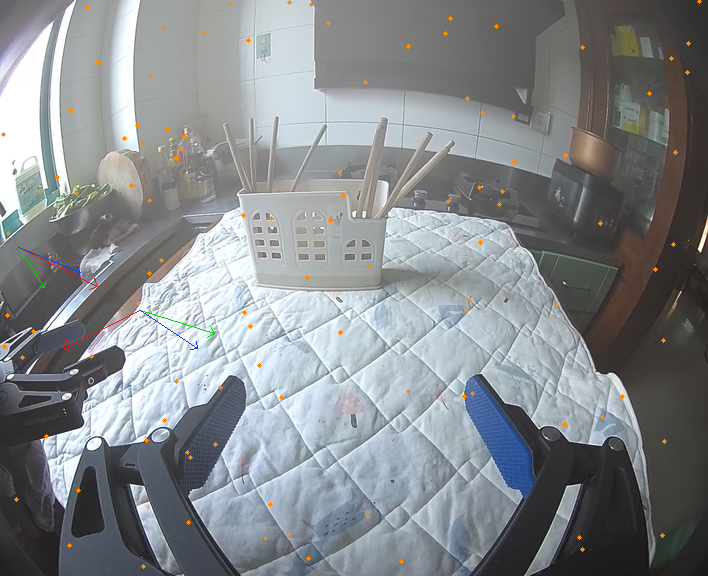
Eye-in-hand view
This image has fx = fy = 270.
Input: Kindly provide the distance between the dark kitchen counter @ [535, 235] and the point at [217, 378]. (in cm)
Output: 84.7
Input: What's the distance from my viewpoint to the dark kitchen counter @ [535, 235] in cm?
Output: 66.3
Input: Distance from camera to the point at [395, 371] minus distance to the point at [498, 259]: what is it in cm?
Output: -19.7
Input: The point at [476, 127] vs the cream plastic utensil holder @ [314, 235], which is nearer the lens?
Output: cream plastic utensil holder @ [314, 235]
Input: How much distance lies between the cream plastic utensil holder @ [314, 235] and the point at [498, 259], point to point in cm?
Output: 36.3
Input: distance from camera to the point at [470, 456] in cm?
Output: 20.2
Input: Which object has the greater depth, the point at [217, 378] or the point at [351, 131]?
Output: point at [351, 131]
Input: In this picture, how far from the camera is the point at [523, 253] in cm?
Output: 48.4
